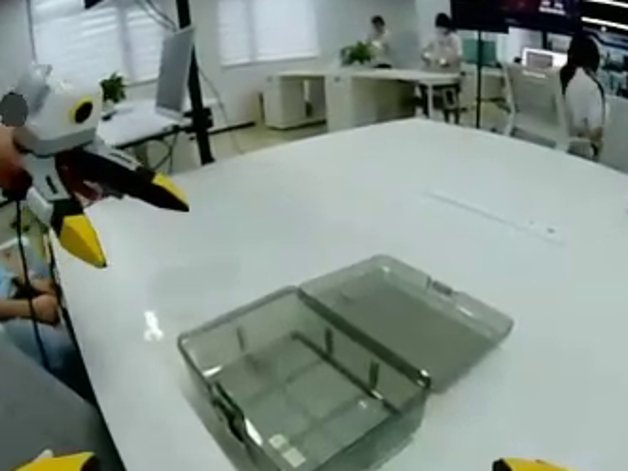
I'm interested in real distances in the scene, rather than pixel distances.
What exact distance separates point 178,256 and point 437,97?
407.5cm

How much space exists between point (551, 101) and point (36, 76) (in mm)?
1989

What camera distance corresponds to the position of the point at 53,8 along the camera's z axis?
11.746 ft

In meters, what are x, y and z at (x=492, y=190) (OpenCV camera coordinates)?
(0.325, -0.089, 0.679)

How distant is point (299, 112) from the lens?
5.024m

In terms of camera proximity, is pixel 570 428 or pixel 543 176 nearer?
pixel 570 428

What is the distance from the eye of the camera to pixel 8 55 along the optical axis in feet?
11.263

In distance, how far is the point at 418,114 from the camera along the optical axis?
4.300 metres

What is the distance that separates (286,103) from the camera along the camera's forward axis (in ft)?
16.041

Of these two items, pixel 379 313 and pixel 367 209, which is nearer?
pixel 379 313

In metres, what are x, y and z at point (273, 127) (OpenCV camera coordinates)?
(-0.519, -1.423, 5.116)

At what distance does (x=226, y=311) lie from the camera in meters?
0.398

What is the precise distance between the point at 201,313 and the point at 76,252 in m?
0.172

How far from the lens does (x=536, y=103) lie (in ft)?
5.788

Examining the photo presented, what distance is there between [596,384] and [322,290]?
0.268 metres

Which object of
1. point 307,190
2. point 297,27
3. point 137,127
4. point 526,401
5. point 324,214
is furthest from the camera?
point 297,27

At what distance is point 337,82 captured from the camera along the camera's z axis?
399.0 centimetres

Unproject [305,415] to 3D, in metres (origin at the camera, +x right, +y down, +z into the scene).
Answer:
(-0.006, 0.131, 0.272)

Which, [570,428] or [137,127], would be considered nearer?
[570,428]

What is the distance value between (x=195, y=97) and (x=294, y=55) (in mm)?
4875

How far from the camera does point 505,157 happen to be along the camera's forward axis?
88.5cm

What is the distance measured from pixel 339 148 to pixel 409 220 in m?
0.456

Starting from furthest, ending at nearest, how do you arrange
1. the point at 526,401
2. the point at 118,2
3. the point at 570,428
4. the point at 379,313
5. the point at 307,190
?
the point at 118,2 → the point at 307,190 → the point at 379,313 → the point at 526,401 → the point at 570,428
